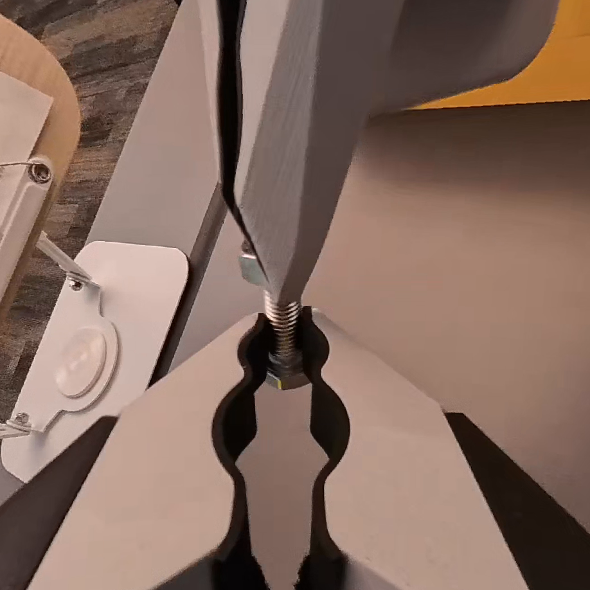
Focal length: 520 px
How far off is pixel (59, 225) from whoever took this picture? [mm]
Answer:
2068 millimetres.
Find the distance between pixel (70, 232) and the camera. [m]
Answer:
2.001 metres.
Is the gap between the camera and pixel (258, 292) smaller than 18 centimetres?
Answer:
No.
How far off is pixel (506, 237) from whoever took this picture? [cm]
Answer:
28.8 centimetres.
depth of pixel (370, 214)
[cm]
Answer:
34.4 centimetres.
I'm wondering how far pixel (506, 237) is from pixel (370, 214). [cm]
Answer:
8.9 centimetres.
